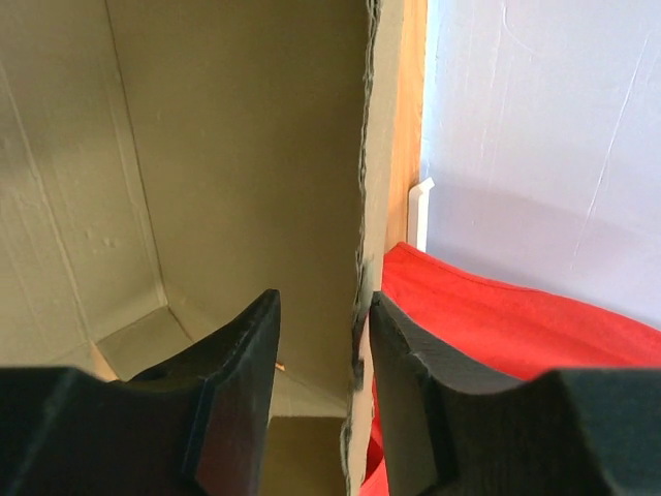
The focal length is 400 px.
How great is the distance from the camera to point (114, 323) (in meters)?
0.281

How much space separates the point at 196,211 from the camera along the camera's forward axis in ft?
0.788

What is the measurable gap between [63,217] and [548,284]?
628 mm

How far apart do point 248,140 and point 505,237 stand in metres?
0.529

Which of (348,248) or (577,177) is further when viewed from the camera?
(577,177)

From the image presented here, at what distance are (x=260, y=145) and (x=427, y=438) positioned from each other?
6.08 inches

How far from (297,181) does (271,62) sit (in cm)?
5.1

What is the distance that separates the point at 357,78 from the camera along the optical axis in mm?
147

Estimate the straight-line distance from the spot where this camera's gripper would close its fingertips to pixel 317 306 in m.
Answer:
0.054

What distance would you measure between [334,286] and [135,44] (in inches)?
6.75

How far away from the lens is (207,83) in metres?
0.196

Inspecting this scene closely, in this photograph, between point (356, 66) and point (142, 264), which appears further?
point (142, 264)

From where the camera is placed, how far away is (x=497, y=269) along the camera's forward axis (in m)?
0.654

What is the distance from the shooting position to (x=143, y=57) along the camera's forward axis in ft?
0.717

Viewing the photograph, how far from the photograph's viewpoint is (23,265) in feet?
0.736

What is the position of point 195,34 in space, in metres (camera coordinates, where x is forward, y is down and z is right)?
(0.190, -0.100, -0.063)

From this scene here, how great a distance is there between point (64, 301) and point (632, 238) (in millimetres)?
616

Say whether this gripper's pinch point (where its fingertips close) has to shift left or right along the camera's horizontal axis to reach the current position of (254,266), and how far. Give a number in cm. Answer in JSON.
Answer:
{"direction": "left", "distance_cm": 3.4}

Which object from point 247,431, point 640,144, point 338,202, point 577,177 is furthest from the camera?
point 577,177

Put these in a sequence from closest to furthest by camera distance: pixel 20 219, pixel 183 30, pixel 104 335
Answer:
pixel 183 30 → pixel 20 219 → pixel 104 335

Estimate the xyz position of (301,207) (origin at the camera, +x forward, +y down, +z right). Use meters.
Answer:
(0.186, -0.018, -0.012)

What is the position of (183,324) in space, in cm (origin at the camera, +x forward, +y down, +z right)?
(30.4, 6.0, -11.0)

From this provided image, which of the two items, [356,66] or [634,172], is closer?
[356,66]

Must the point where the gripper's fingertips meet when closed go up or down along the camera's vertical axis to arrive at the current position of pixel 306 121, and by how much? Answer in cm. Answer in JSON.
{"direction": "up", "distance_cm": 7.1}

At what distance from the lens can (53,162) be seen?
0.727 feet

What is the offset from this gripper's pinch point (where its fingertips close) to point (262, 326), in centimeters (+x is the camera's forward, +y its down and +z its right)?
(-3.9, 0.3, -1.1)

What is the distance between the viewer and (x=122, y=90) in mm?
240
